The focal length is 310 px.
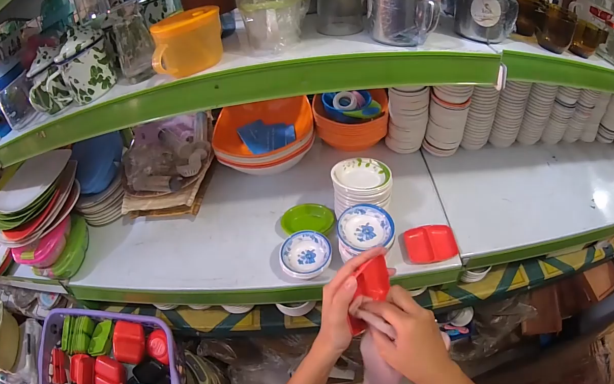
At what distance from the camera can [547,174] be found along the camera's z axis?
24.67 inches

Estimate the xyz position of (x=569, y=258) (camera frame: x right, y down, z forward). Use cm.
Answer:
(69.4, 18.3, 60.4)

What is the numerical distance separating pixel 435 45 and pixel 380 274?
309 mm

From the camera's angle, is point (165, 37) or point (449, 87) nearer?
point (165, 37)

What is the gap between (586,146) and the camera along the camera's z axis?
26.77 inches

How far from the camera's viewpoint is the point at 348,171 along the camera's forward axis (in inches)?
21.06

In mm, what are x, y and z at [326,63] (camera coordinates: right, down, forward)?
(19, -139, 319)

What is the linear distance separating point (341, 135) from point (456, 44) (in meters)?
0.361

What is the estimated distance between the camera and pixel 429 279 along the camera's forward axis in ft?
1.735

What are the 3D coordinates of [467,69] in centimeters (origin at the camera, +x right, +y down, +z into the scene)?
(18.8, -14.7, 31.8)

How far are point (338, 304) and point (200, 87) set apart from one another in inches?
11.83

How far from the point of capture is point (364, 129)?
671 mm

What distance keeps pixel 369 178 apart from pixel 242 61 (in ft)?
0.950

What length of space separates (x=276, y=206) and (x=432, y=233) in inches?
12.67

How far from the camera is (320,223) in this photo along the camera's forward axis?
0.597 metres

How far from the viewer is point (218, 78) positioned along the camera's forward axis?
0.344 m

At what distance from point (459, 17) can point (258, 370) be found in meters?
0.893

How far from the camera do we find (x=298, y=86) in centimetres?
35.4

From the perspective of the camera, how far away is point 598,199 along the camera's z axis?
21.84 inches
